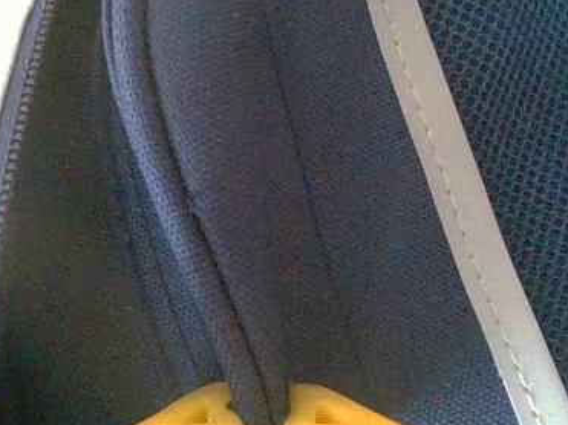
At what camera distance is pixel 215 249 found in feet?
0.291

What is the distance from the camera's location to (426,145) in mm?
116

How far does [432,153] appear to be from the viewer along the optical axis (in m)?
0.116

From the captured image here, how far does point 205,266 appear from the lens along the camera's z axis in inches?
3.44

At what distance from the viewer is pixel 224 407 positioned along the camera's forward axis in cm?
8.2

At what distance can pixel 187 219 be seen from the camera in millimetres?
88

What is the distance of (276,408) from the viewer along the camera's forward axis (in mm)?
81

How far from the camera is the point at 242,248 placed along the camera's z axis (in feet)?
0.301
